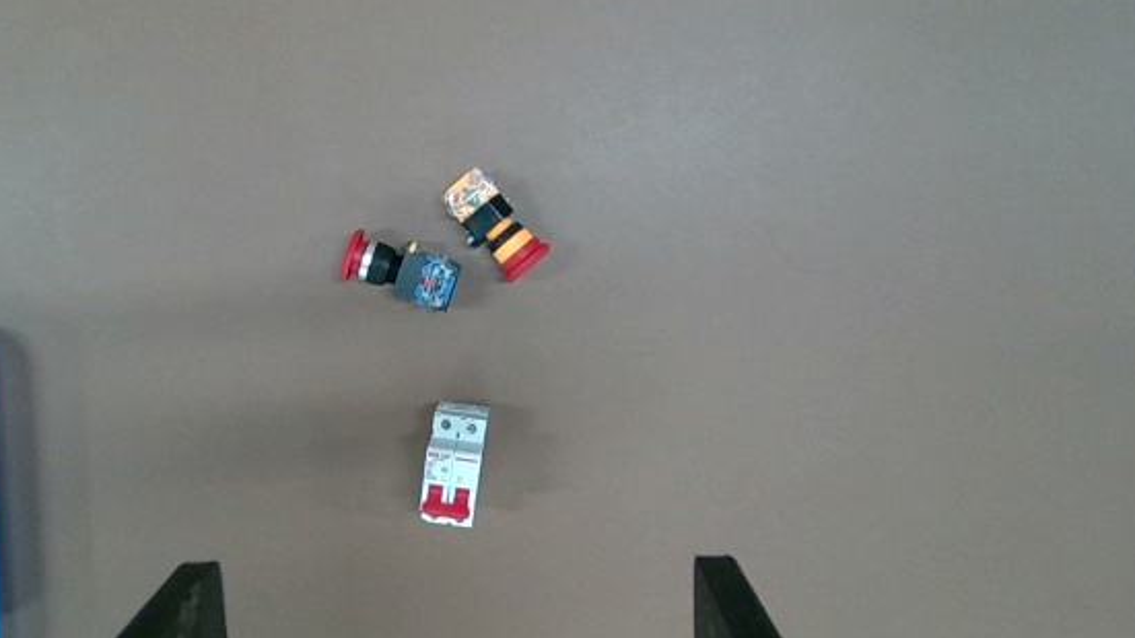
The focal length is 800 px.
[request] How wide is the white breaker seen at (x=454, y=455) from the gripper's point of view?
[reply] 3.4 centimetres
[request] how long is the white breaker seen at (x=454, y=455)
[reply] 7.9 centimetres
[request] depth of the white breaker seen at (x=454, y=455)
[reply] 51.8 centimetres
